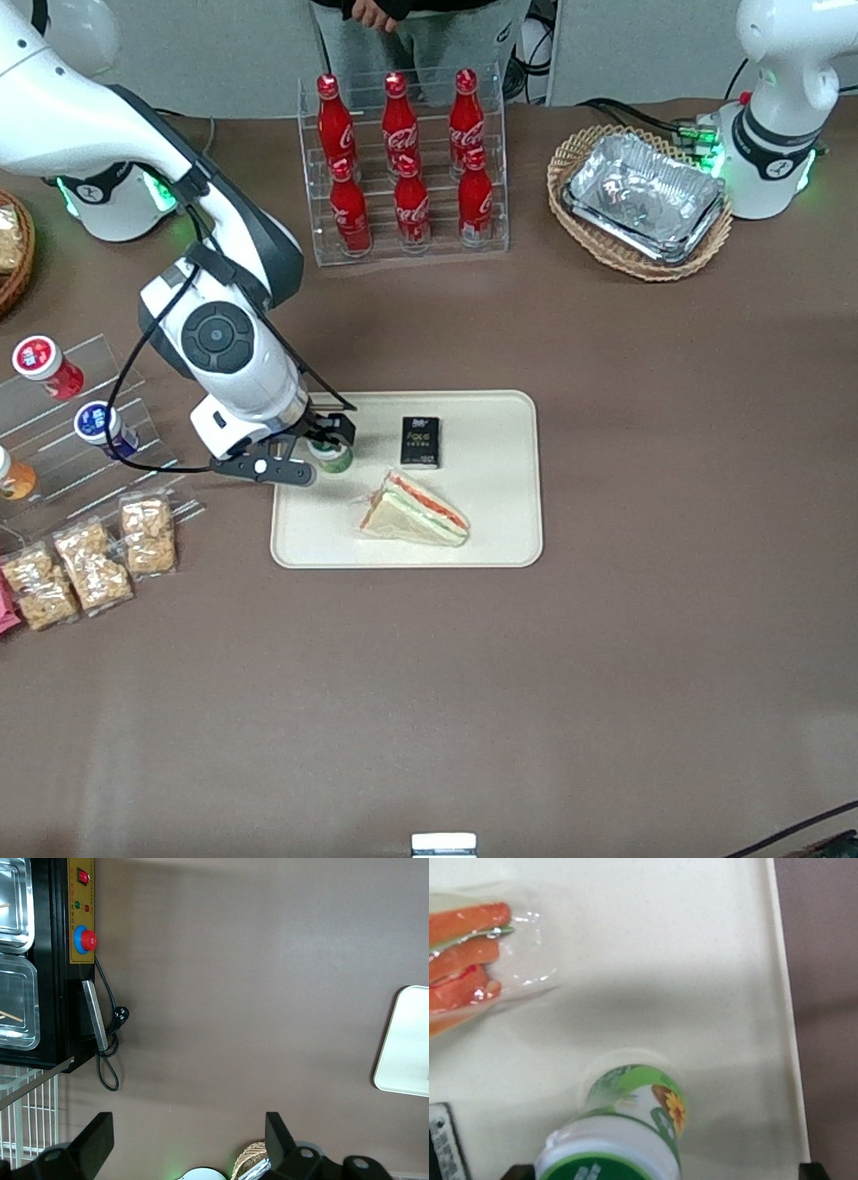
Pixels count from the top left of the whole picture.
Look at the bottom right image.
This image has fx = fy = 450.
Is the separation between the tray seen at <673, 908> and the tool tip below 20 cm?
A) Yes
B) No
A
